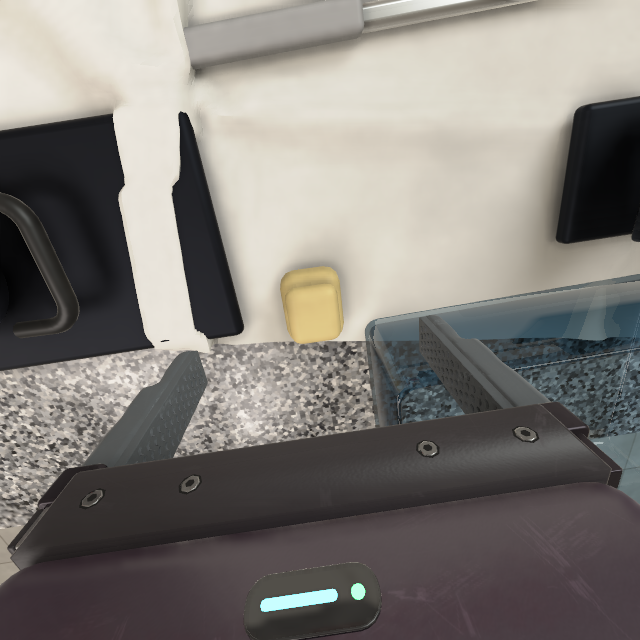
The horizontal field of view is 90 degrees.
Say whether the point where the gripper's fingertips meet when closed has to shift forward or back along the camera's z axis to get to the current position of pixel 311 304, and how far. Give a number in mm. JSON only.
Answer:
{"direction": "forward", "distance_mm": 31}

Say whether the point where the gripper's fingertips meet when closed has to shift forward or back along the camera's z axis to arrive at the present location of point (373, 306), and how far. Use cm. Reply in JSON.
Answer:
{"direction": "forward", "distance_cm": 7.5}

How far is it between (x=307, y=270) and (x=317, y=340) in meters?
0.046

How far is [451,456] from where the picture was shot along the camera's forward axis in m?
0.064

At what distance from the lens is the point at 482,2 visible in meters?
0.166

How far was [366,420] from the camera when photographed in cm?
28.0

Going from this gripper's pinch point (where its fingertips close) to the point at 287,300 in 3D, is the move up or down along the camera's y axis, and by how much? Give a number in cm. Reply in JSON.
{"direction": "up", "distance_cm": 2.7}

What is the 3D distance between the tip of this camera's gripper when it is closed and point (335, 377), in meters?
0.104

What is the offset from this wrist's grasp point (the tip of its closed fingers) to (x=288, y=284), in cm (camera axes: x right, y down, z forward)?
(-1.5, -3.8, 3.9)

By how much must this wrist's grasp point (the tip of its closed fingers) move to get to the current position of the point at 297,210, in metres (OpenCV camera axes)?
(-0.010, -0.087, 0.045)

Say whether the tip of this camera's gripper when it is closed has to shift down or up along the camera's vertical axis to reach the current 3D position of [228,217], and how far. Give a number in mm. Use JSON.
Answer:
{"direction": "up", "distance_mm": 81}

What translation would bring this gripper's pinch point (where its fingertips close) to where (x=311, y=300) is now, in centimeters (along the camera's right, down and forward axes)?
(-0.1, -2.7, 3.0)

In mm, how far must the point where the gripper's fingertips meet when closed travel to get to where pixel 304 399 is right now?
116

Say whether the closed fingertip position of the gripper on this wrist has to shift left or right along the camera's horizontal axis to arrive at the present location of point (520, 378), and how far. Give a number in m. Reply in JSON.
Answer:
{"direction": "right", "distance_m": 0.070}

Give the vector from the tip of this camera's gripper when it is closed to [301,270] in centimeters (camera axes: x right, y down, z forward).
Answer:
(-0.8, -4.8, 4.7)

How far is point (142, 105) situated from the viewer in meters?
0.167

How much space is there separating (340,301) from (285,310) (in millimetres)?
37

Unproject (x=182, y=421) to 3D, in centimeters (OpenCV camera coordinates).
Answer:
(-5.7, 4.2, 13.2)

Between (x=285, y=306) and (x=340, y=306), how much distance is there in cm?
3.7

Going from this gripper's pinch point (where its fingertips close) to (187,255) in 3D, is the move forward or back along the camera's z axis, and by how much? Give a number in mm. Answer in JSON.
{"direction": "forward", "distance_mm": 35}
